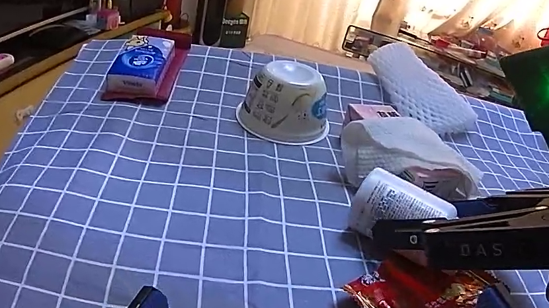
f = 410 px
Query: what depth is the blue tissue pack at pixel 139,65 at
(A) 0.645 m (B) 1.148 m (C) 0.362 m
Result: (C) 0.362 m
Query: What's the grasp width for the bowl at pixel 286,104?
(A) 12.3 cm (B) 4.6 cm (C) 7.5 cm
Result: (C) 7.5 cm
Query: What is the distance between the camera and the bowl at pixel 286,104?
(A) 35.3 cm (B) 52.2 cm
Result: (A) 35.3 cm
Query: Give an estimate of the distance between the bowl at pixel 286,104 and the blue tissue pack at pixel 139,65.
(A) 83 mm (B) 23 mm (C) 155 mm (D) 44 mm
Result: (C) 155 mm
